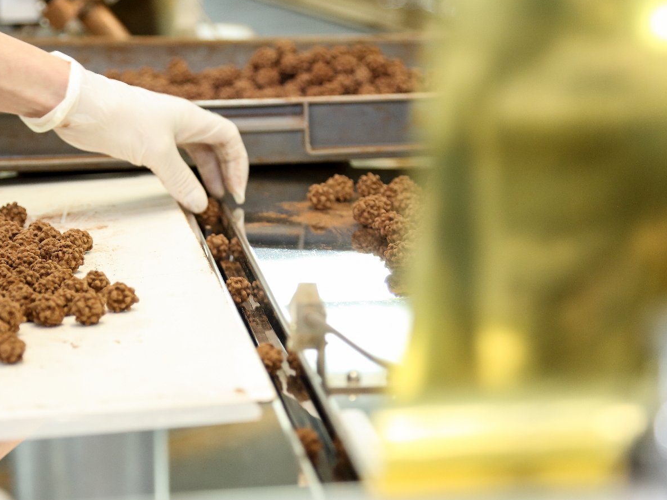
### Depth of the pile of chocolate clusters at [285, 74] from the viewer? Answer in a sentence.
In camera coordinates, the pile of chocolate clusters at [285, 74] has a depth of 1.47 meters.

